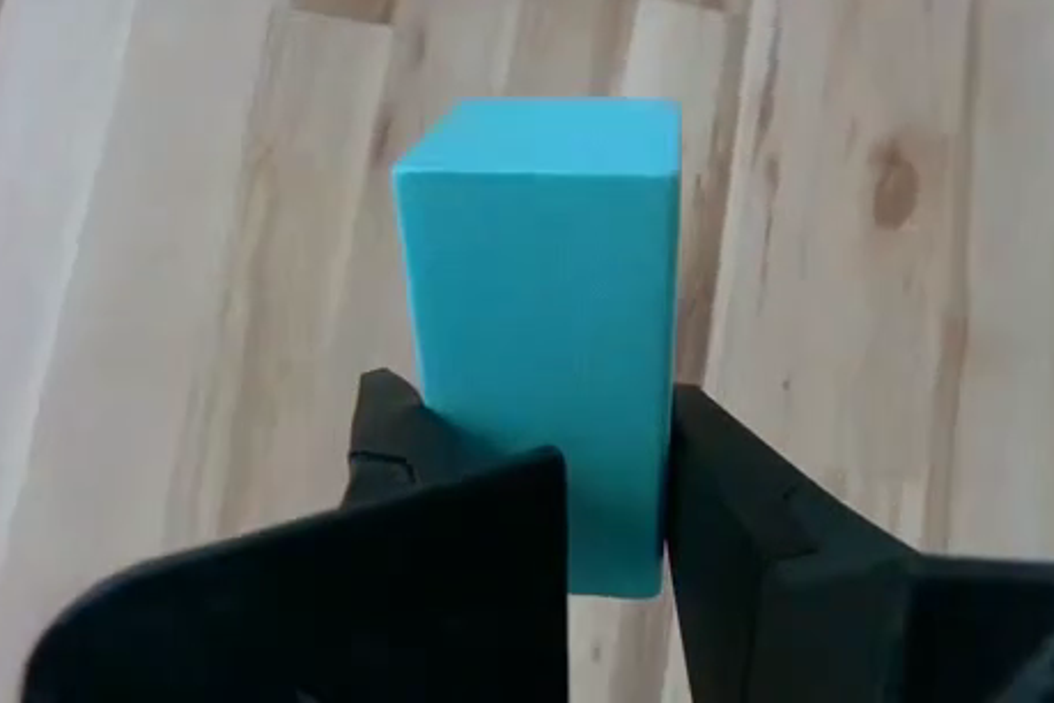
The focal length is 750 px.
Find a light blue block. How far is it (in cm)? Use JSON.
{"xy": [538, 178], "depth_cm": 7.5}
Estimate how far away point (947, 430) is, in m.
0.267
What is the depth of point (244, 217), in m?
0.254
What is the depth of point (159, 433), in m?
0.243
